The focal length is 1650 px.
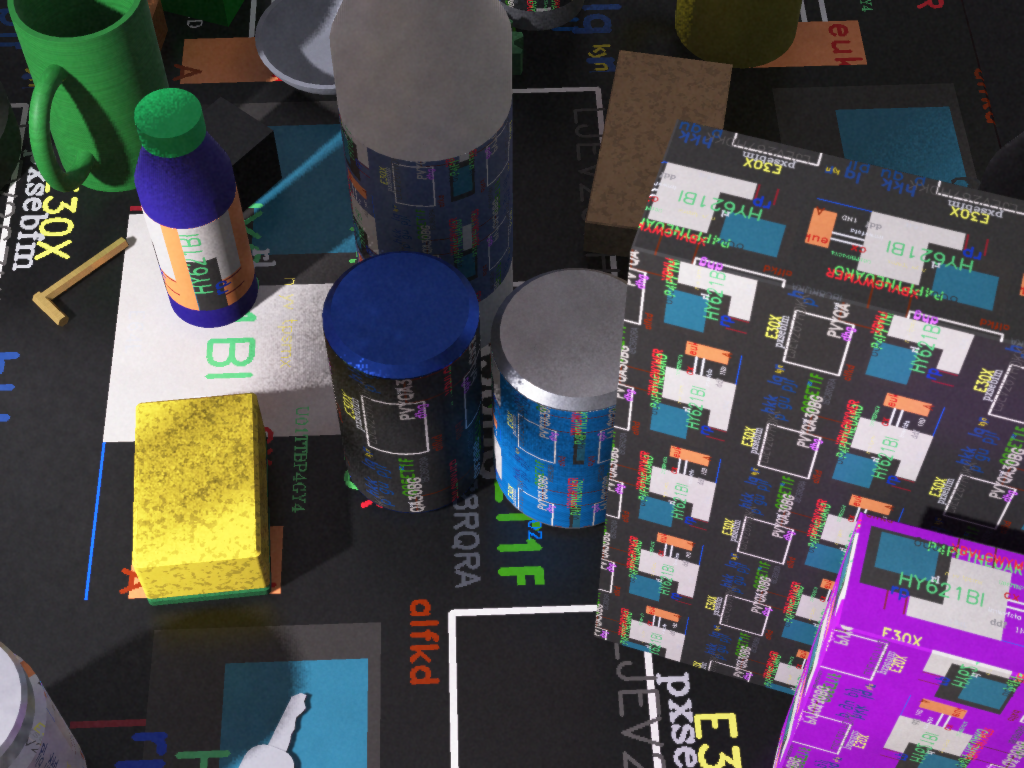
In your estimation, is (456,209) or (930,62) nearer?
(456,209)

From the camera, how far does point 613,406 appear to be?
682 millimetres

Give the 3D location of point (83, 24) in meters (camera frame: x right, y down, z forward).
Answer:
(-0.224, -0.188, 0.863)

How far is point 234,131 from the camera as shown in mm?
855

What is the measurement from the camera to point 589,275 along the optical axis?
71.3cm

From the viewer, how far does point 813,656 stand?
611mm

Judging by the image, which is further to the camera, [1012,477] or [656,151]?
[656,151]

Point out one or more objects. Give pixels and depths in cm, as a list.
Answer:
- mug (87,86): 81.5 cm
- hex key (73,279): 84.4 cm

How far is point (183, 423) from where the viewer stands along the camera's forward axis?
754 mm

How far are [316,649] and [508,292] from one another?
202 mm

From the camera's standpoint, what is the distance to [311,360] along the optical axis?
82.2 cm

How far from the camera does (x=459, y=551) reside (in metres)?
0.763

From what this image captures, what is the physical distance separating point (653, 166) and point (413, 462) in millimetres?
228

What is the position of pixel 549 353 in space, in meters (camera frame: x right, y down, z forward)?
(0.016, -0.013, 0.691)

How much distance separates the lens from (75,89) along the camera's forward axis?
0.816m

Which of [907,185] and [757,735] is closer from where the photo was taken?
[907,185]

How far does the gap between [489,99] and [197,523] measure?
225mm

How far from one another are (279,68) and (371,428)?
0.945 ft
